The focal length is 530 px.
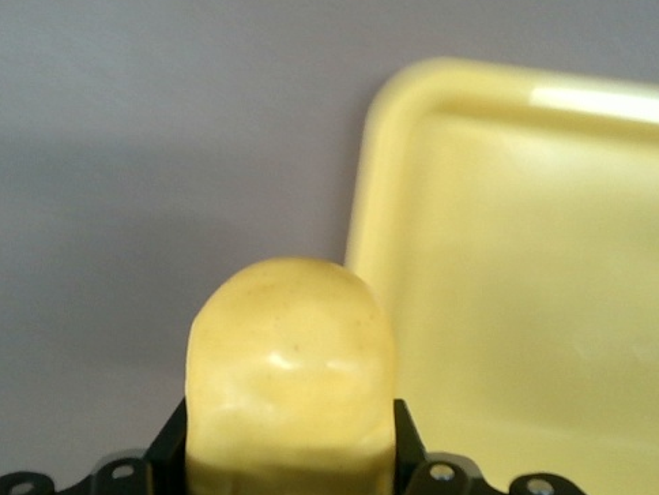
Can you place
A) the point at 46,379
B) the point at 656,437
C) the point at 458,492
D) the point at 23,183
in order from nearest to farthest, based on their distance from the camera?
the point at 458,492, the point at 656,437, the point at 23,183, the point at 46,379

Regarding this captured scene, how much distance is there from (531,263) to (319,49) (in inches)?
6.35

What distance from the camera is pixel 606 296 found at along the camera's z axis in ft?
0.930

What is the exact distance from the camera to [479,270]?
0.288 metres

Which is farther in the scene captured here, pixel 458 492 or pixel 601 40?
pixel 601 40

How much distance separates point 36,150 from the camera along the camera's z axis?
0.311 meters

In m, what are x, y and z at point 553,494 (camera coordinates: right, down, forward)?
(0.044, 0.049, 0.104)

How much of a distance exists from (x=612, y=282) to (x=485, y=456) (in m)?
0.122

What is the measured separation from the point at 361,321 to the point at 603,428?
238mm

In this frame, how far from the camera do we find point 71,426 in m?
0.345

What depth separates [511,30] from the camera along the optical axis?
0.863ft

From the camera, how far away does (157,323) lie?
32.2 cm

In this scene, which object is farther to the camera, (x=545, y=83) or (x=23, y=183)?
(x=23, y=183)

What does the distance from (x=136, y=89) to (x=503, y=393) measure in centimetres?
26.9

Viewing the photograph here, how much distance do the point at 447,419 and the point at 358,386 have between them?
0.202m

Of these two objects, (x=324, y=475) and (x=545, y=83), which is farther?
(x=545, y=83)

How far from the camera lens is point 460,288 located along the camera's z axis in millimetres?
291

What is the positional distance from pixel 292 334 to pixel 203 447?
0.036 m

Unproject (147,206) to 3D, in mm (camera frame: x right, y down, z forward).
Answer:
(-107, -24, 309)

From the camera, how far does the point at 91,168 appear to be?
309 millimetres

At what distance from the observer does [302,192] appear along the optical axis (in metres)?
0.294

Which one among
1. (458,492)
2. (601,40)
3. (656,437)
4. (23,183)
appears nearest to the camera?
(458,492)

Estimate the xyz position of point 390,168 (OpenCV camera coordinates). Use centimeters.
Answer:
(3.1, -4.1, 27.4)
